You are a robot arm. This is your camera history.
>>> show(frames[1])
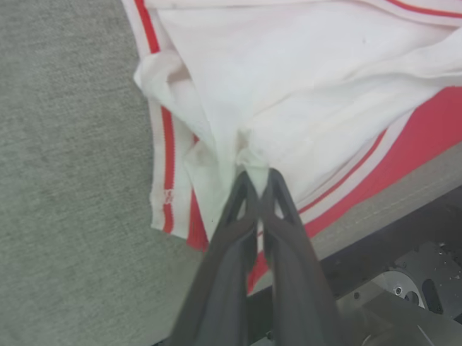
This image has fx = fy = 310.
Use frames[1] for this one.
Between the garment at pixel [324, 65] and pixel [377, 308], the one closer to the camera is the garment at pixel [324, 65].
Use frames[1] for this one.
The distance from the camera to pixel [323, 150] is 0.128 m.
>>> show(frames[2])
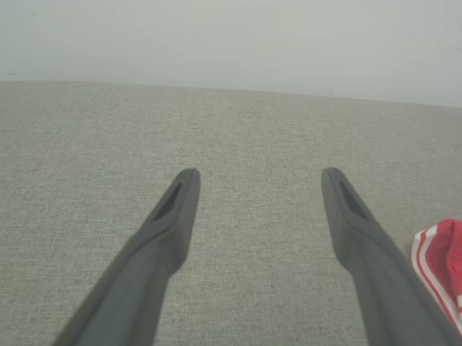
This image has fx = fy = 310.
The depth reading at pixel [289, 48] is 0.591 m.
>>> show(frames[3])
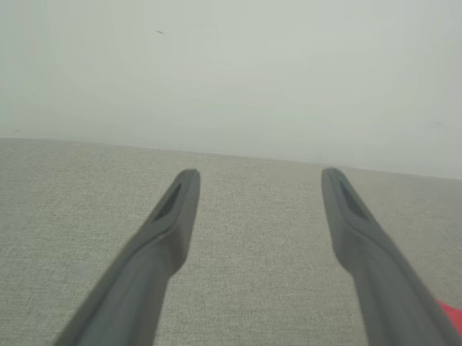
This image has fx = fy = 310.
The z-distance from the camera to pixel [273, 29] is 0.570 m.
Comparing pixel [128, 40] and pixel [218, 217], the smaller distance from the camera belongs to pixel [218, 217].
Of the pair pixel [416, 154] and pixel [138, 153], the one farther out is pixel [416, 154].
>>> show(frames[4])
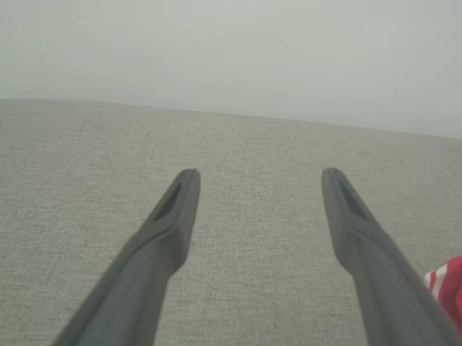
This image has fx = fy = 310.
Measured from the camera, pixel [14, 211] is 0.264 m away.
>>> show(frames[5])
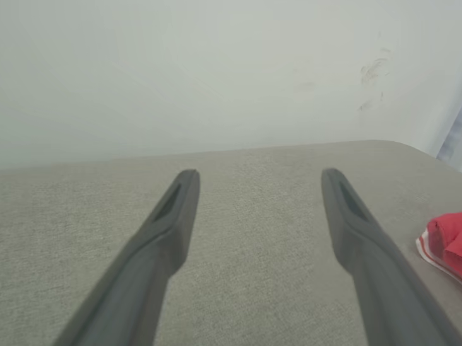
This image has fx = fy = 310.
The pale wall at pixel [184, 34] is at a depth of 0.501 m.
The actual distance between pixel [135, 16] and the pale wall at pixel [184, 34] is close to 0.076 m.
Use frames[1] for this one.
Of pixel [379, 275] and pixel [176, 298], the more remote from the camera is pixel [379, 275].
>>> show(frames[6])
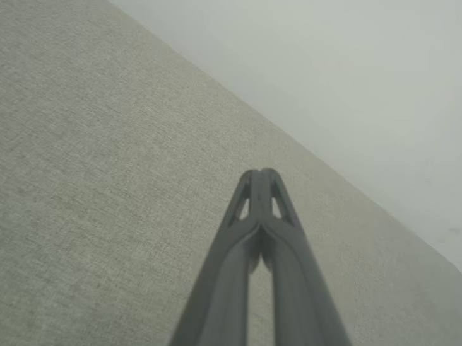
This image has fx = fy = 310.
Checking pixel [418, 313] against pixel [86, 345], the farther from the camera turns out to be pixel [418, 313].
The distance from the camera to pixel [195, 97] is 0.367 m.
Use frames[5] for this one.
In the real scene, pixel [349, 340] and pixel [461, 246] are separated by 0.128 m, point to point.
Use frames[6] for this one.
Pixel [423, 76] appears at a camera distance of 0.564 m.
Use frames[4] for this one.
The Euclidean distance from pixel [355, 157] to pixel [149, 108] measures 0.294 m.
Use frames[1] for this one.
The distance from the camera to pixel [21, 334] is 0.126 m.
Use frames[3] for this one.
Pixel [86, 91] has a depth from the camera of 0.615 m.
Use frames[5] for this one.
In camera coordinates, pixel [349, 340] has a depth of 0.210 m.
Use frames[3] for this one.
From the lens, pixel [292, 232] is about 0.337 m away.
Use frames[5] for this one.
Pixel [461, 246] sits 0.240 m from the camera.
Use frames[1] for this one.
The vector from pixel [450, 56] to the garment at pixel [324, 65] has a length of 0.065 m.
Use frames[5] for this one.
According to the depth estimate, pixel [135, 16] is 0.462 m from the camera.
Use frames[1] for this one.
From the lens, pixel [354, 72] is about 0.128 m away.
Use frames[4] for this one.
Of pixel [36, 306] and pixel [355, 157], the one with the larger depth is pixel [355, 157].
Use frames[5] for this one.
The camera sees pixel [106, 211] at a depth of 0.301 m.
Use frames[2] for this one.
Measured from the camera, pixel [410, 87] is 0.658 m away.
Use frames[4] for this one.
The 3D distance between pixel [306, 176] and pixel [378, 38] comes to 0.405 m.
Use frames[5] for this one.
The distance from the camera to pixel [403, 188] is 0.417 m.
